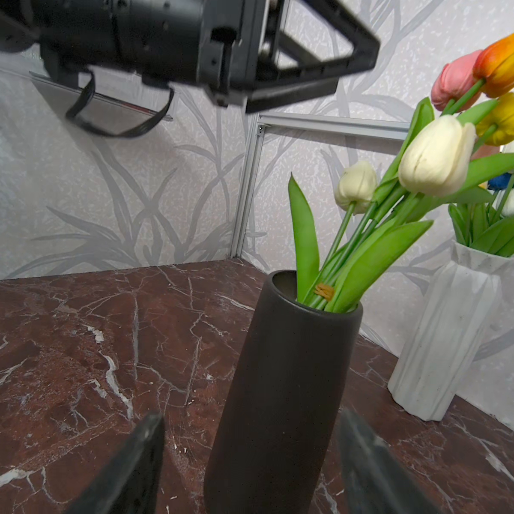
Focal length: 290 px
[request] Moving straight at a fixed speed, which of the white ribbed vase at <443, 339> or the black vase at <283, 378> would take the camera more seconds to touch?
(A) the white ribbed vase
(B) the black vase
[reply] A
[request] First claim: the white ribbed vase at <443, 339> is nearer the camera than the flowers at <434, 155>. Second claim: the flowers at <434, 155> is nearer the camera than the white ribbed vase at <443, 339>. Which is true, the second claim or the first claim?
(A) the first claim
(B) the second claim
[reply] B
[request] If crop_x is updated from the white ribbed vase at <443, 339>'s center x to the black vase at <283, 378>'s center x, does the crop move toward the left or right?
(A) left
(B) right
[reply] A
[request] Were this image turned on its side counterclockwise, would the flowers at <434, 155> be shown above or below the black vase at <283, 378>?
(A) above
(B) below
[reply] A
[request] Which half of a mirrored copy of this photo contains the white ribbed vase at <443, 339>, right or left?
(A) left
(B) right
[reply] A
